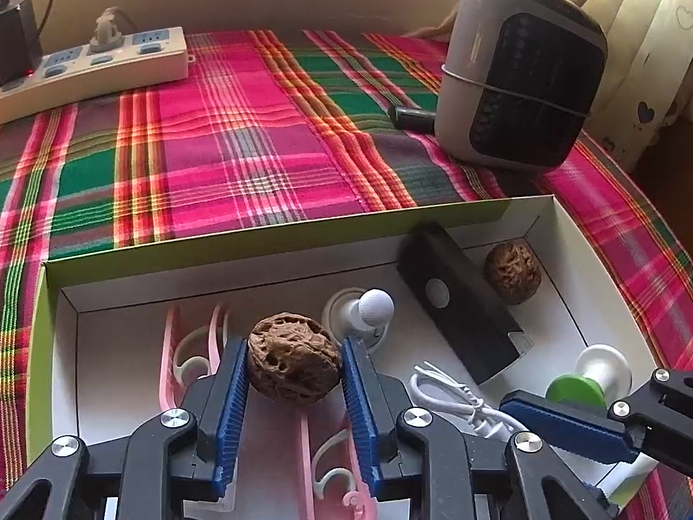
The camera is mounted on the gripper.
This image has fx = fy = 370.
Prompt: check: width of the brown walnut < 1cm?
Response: nope

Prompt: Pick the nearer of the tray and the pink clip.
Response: pink clip

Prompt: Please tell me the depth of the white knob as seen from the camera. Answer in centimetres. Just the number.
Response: 11.6

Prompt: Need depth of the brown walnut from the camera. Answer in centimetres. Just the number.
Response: 10.3

